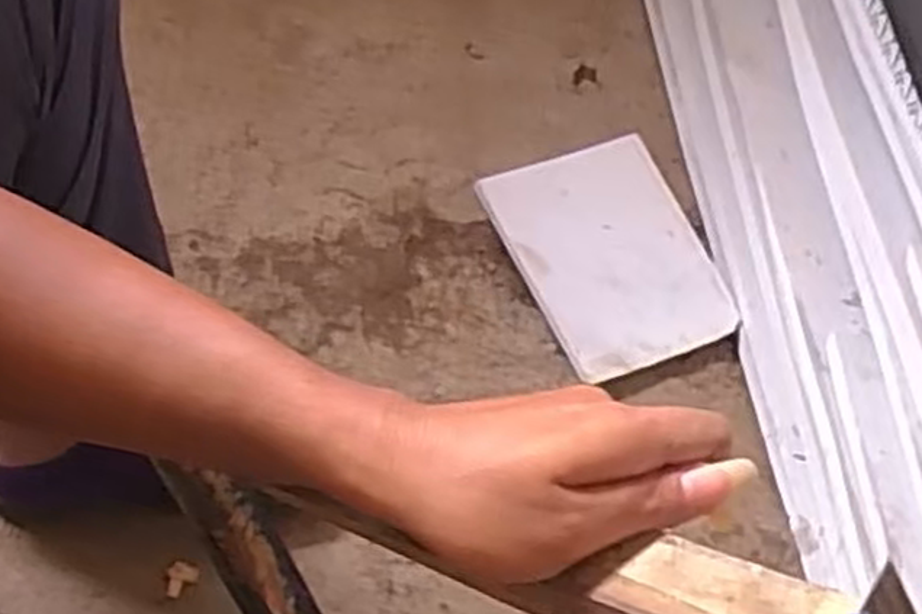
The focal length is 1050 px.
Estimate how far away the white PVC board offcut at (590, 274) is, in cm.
101.0
